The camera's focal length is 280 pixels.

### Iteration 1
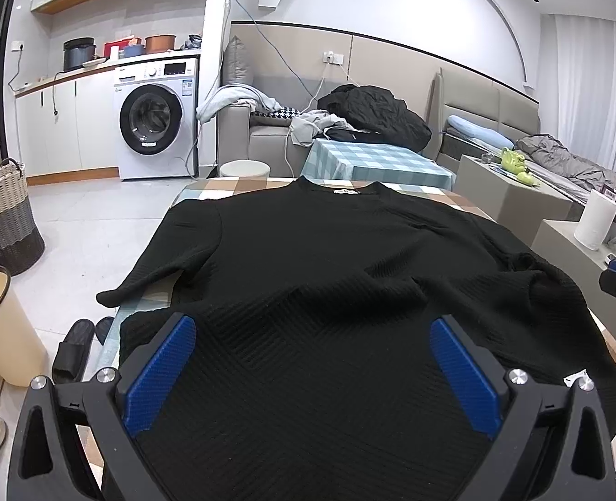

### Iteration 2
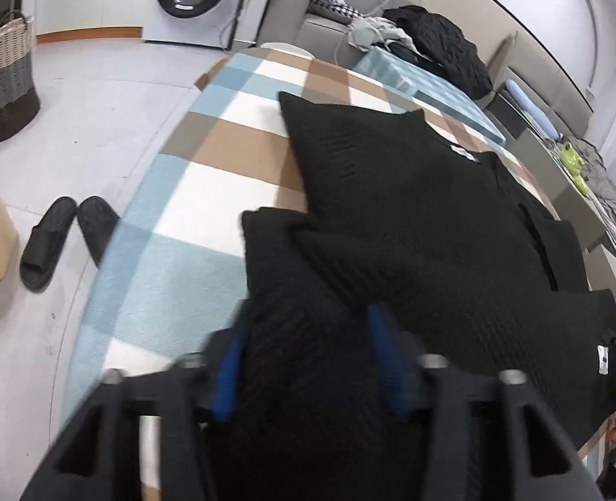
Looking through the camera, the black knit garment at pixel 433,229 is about 19.7 cm away.
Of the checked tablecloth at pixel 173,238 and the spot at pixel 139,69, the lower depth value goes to the checked tablecloth at pixel 173,238.
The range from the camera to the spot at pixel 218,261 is 14.6 cm.
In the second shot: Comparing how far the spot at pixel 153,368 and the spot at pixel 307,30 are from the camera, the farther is the spot at pixel 307,30.
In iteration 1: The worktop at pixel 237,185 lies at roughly 66.2 cm from the camera.
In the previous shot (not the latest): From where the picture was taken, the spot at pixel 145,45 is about 160.8 cm away.
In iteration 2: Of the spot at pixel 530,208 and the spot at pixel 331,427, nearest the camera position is the spot at pixel 331,427.
